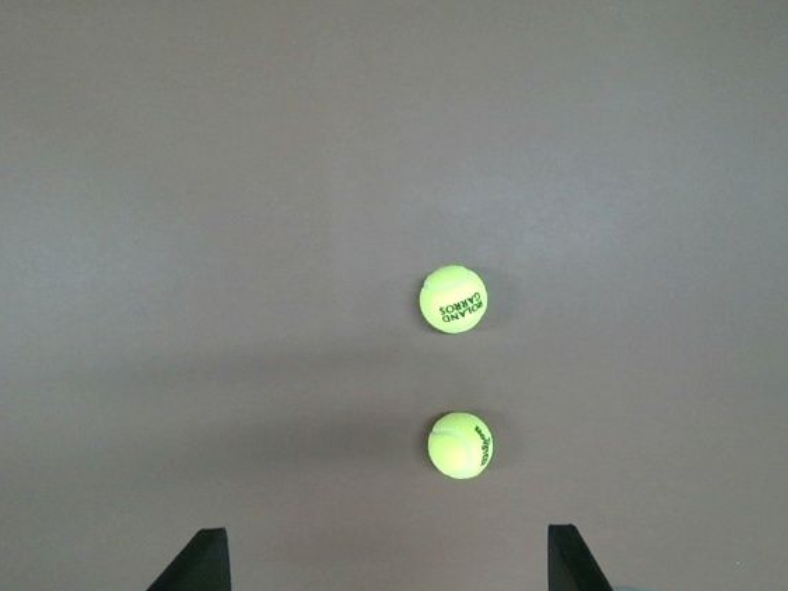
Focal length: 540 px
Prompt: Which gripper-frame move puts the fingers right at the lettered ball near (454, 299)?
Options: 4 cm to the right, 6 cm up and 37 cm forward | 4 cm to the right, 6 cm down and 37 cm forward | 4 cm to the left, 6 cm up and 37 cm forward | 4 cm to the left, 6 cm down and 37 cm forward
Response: 4 cm to the right, 6 cm up and 37 cm forward

